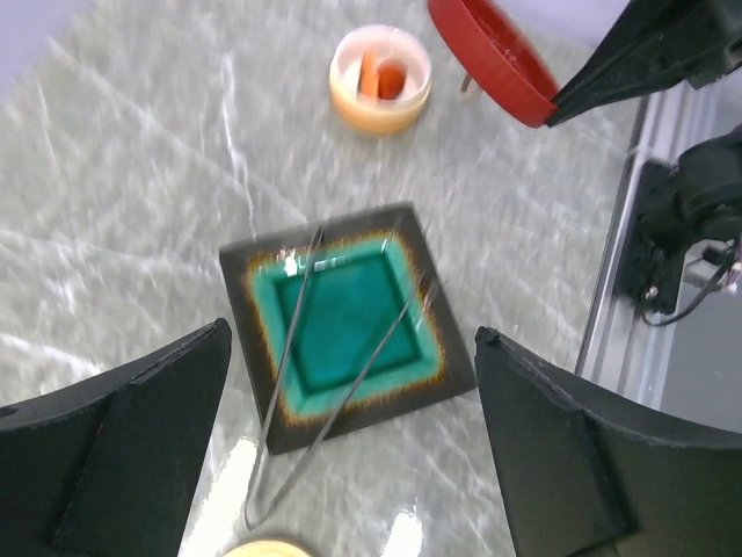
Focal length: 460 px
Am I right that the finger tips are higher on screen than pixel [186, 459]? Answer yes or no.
yes
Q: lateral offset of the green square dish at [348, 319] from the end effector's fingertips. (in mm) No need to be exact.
left: 18
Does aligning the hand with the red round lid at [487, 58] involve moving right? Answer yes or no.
yes
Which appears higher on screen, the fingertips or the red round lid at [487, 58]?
the red round lid at [487, 58]
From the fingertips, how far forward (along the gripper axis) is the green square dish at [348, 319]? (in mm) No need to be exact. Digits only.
180
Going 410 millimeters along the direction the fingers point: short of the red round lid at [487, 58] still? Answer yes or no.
no
